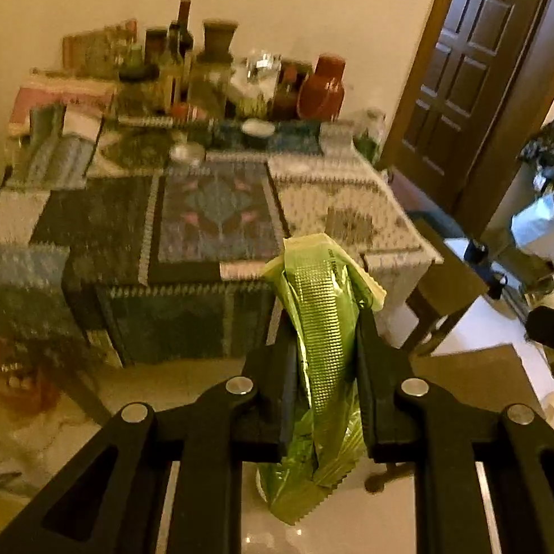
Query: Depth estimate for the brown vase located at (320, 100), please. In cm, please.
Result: It's about 72.7 cm away.
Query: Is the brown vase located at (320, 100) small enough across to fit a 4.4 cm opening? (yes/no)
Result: No
